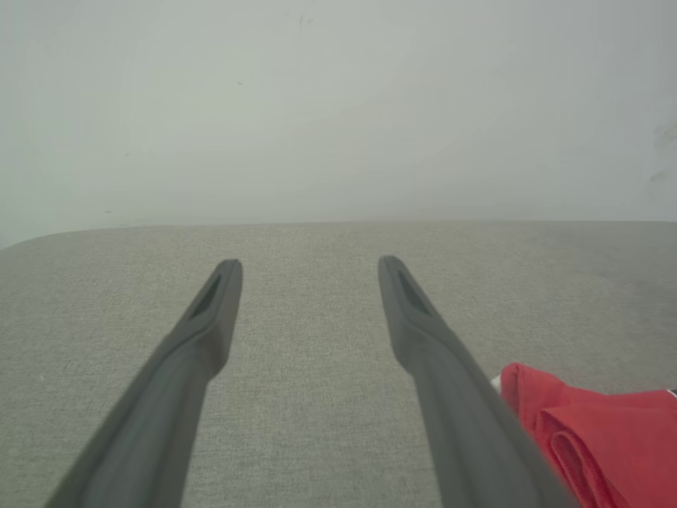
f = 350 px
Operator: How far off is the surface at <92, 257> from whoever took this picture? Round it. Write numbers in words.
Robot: Thirty-eight centimetres.
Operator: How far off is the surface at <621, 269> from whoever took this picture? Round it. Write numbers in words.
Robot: Thirty-nine centimetres.
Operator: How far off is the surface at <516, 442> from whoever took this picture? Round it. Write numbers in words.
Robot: Six centimetres.
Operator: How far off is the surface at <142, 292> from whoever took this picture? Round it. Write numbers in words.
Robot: Thirty-two centimetres.
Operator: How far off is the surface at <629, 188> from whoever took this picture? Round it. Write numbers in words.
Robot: Seventy-four centimetres.
